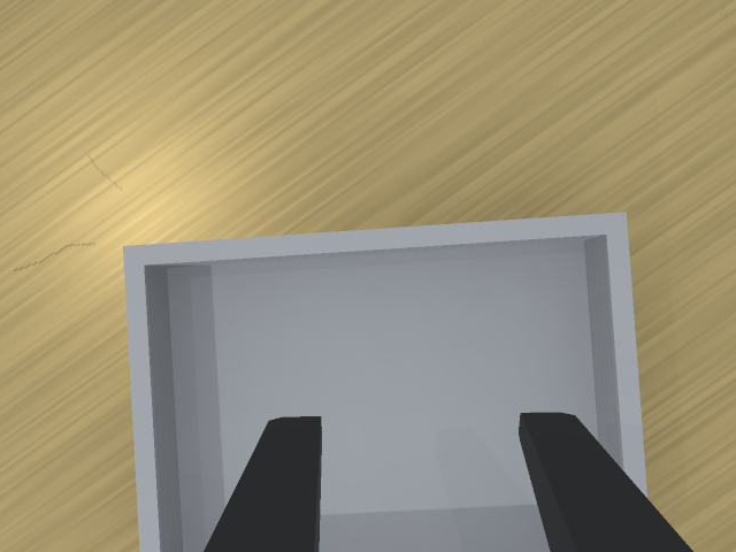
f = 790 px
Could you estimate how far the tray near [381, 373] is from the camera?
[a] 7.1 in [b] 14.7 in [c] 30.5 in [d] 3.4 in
[a] 7.1 in
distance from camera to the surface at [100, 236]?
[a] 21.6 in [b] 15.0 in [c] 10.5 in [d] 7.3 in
[d] 7.3 in
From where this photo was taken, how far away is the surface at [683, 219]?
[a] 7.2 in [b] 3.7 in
[a] 7.2 in
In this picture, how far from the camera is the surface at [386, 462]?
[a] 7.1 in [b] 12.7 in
[a] 7.1 in
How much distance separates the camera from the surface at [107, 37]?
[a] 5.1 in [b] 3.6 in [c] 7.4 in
[c] 7.4 in
